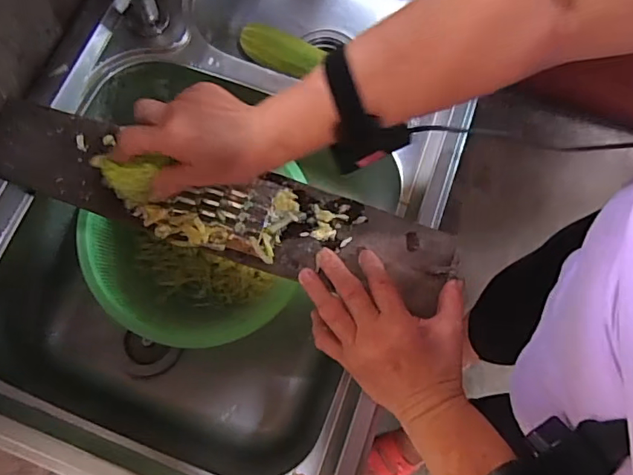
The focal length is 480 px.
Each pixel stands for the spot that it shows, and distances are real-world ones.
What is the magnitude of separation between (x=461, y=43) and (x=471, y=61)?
0.015m

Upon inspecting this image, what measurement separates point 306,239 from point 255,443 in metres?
0.263

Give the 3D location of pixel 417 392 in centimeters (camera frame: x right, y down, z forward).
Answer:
(8.0, 12.4, 39.2)

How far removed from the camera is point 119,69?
20.95 inches

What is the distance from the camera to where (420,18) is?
1.091 feet

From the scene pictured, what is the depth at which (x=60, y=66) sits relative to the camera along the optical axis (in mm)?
504

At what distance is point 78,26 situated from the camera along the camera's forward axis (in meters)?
0.524

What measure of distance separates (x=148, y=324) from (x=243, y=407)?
0.509ft

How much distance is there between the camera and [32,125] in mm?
464

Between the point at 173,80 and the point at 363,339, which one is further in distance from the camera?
the point at 173,80

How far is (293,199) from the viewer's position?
46.7cm

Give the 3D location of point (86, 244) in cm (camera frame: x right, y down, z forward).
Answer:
(-28.5, 0.9, 57.6)

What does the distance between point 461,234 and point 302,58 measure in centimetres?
79.9

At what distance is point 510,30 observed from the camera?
31.3 cm

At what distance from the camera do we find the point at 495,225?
1324 mm

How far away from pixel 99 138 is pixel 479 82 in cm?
35.2

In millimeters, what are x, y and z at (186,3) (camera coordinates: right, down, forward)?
(-155, -277, 562)

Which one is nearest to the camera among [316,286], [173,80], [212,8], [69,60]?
[316,286]

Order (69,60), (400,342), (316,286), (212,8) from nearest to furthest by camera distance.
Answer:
1. (400,342)
2. (316,286)
3. (69,60)
4. (212,8)

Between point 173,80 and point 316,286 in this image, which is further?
point 173,80

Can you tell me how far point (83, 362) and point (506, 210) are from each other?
3.654 ft

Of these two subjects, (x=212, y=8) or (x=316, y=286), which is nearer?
(x=316, y=286)

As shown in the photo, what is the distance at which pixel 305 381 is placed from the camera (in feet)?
1.977
